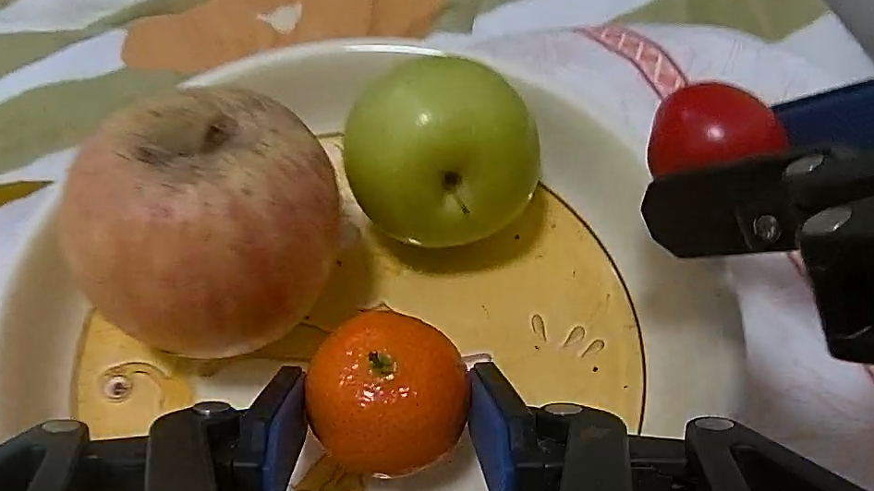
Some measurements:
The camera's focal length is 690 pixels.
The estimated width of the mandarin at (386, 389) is 3.3 centimeters.
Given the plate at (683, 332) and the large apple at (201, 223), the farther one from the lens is the plate.
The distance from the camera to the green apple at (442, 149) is 17.4 centimeters.
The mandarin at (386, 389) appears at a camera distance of 13.3 centimeters.
